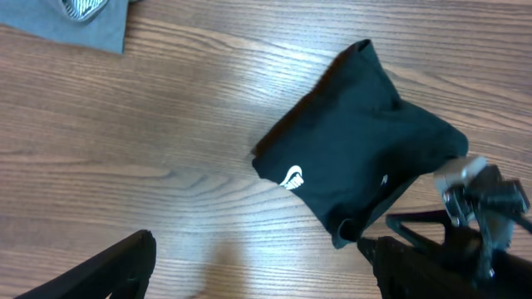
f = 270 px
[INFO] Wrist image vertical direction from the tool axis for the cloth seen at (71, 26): Up.
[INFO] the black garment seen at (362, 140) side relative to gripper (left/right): Right.
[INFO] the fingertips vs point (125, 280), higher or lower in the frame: Higher.
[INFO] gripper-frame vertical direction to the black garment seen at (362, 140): Down.
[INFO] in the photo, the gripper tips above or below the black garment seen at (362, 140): Below.
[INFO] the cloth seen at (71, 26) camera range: 225 millimetres.
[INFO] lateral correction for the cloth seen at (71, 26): 165 millimetres to the left.
